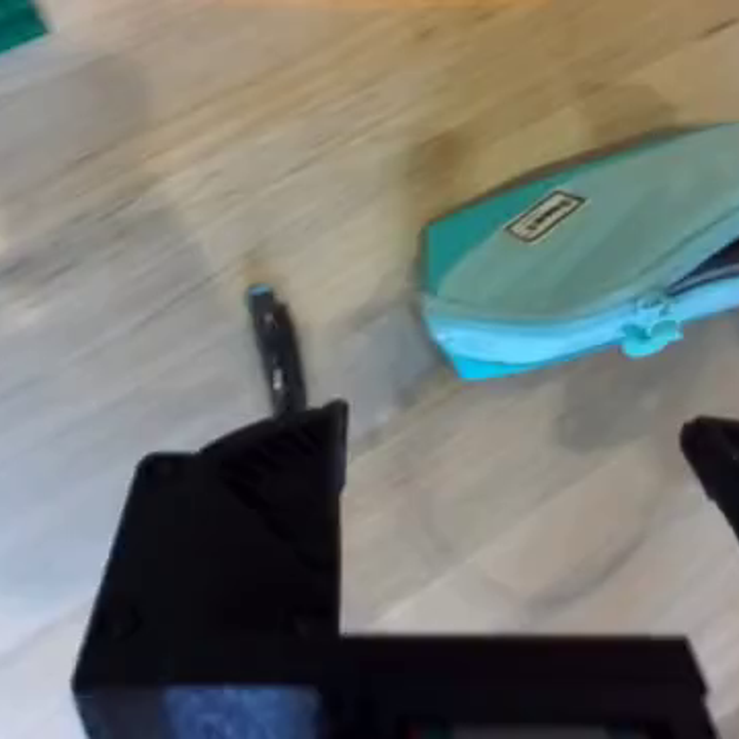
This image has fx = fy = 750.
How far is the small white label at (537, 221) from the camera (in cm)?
32.1
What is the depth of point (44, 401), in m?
0.284
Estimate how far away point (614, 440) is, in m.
0.411
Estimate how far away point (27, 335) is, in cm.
27.7
